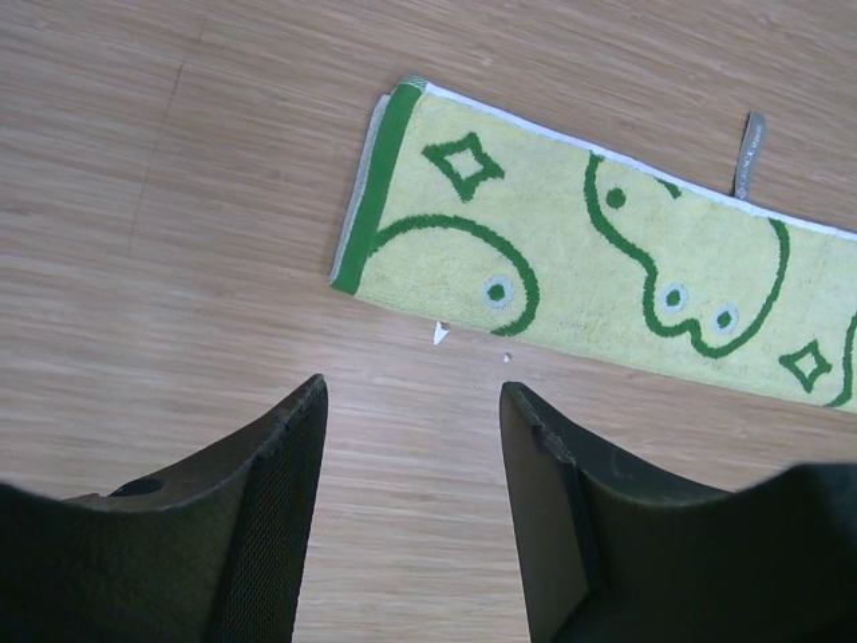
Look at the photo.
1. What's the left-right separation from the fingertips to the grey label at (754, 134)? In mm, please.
right by 216 mm
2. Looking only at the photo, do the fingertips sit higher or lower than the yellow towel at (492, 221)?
lower
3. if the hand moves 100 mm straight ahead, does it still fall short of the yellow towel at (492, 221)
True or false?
true
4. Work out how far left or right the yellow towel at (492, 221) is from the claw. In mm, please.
right by 41 mm
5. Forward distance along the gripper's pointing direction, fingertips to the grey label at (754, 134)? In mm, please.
227 mm
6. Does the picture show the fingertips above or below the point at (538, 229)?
below
